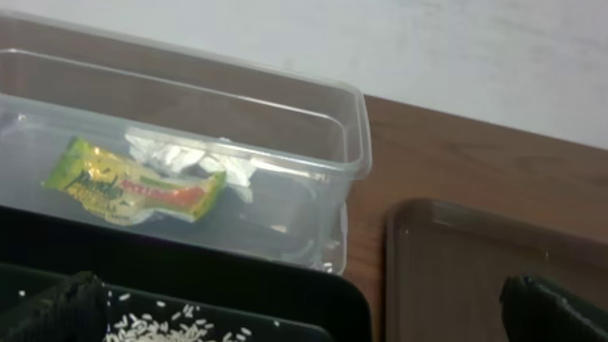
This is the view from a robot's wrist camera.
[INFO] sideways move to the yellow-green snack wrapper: 12.2 centimetres to the left
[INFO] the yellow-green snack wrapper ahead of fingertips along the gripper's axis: 16.8 centimetres
